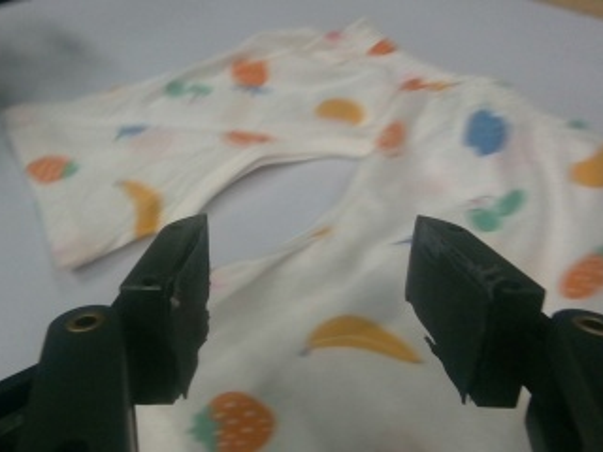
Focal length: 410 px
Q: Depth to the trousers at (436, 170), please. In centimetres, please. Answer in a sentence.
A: The trousers at (436, 170) is at a depth of 22.6 centimetres.
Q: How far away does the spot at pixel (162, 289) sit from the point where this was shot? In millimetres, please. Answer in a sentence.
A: The spot at pixel (162, 289) has a depth from the camera of 68 millimetres.
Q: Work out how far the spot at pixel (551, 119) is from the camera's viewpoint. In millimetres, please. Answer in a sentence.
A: The spot at pixel (551, 119) is at a depth of 250 millimetres.
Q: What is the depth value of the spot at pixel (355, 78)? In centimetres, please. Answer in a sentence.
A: From where the picture was taken, the spot at pixel (355, 78) is about 28.0 centimetres away.
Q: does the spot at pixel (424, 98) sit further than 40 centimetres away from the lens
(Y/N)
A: N
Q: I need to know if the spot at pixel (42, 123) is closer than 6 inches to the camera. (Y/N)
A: N
